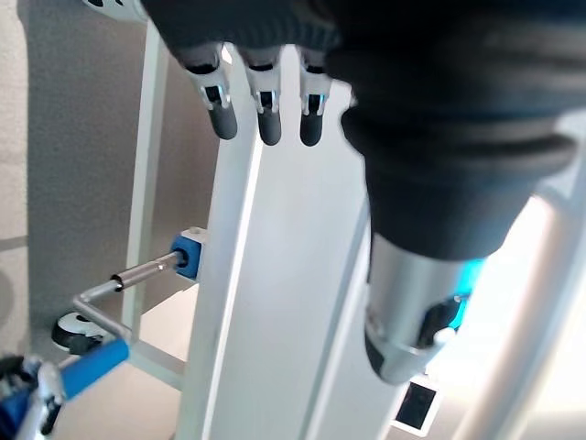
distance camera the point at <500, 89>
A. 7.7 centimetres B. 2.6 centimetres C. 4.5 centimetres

C. 4.5 centimetres

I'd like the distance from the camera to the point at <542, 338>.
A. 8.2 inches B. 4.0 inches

A. 8.2 inches

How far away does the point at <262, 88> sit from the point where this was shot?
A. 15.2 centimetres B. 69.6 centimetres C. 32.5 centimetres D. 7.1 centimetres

A. 15.2 centimetres

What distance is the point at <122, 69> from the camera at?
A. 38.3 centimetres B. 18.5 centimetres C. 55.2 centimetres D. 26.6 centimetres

C. 55.2 centimetres

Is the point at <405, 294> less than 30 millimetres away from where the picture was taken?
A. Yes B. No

B. No

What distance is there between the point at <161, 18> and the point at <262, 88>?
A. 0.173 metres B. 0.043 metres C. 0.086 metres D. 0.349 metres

C. 0.086 metres

